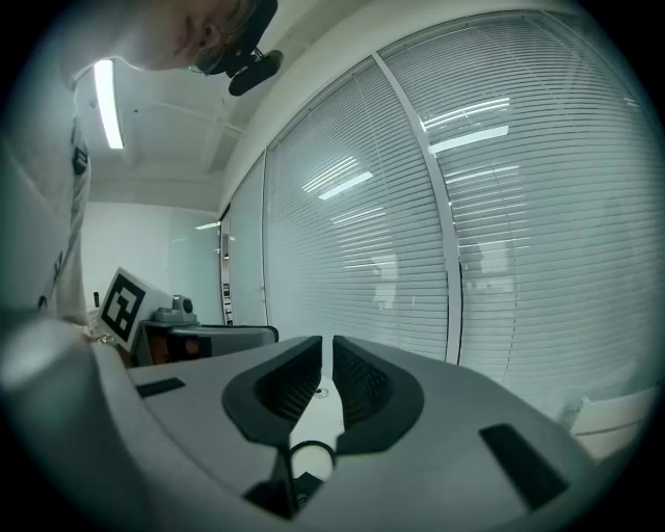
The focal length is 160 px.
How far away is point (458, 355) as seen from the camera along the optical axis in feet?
1.105

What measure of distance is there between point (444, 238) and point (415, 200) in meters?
0.160

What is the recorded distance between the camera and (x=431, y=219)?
0.418 meters

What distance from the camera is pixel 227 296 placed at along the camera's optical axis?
2601mm

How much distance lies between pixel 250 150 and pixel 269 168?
2.632 feet

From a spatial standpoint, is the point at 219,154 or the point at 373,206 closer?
the point at 373,206

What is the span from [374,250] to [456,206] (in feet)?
0.978

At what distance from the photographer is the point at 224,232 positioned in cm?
262.6

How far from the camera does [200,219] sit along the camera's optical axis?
94.70 inches

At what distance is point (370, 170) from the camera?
0.551 metres

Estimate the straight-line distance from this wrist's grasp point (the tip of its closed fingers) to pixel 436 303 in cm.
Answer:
44.2

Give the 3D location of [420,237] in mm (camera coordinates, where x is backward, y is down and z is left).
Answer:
(-444, -78, -268)

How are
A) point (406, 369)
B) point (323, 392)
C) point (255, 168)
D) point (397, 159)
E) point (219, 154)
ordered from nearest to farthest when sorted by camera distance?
point (406, 369) < point (397, 159) < point (323, 392) < point (255, 168) < point (219, 154)

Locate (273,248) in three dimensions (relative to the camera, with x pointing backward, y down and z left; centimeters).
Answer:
(-102.5, -9.4, 40.4)

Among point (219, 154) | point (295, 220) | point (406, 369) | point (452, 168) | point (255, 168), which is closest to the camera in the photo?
point (406, 369)

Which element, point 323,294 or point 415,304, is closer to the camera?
point 415,304

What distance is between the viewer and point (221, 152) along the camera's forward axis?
221.3cm

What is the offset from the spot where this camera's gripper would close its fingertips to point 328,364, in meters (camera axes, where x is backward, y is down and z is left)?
(-0.574, 0.438, 0.014)

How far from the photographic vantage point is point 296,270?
0.847 meters

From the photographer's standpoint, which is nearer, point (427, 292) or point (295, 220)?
point (427, 292)

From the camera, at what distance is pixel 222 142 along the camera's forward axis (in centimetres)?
200.9

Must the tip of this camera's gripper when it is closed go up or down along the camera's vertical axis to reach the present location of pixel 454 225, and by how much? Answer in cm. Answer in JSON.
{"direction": "up", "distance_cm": 15.3}

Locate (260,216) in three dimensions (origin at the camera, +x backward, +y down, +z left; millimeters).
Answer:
(-1189, -377, 597)

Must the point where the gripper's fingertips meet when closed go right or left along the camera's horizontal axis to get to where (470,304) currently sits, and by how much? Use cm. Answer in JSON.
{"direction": "right", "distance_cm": 38.1}

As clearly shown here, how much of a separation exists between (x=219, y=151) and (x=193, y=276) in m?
2.364

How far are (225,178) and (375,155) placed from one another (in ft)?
10.320

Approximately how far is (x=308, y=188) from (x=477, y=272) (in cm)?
82.1
